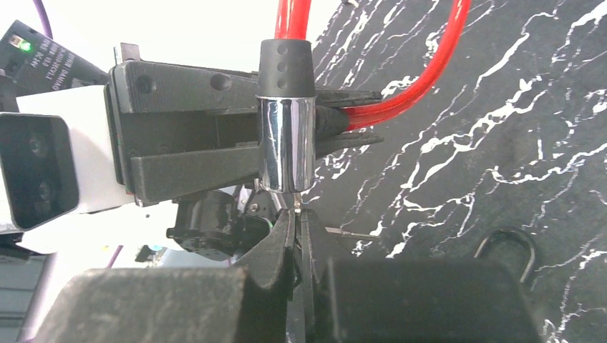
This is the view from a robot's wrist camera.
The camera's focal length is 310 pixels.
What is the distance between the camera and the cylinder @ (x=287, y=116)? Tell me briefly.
Approximately 0.121 metres.
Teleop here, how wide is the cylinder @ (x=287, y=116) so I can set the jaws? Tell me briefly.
Roughly 0.023 metres.
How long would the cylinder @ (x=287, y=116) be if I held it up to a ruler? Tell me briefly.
0.038 metres or so.
